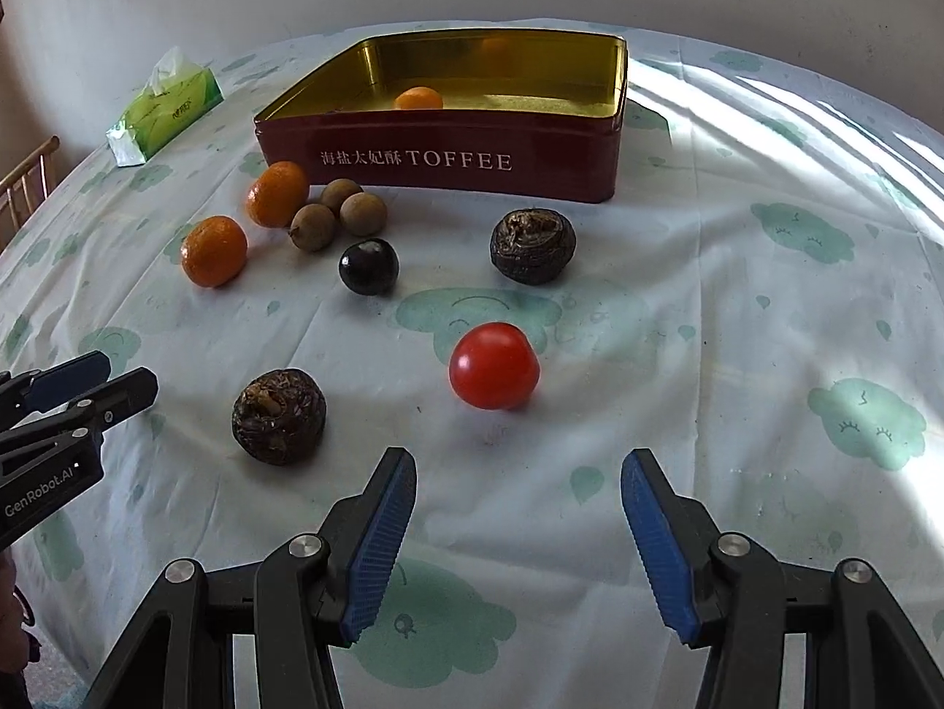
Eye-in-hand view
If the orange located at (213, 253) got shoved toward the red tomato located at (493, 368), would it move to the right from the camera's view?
Yes.
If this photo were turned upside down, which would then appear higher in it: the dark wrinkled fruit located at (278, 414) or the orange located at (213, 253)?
The dark wrinkled fruit.
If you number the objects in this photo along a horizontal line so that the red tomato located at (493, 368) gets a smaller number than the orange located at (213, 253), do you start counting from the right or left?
Right.
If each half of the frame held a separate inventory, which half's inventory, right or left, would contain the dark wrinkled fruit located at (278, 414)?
Left.
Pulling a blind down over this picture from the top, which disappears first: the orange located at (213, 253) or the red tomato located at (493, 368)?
The orange.
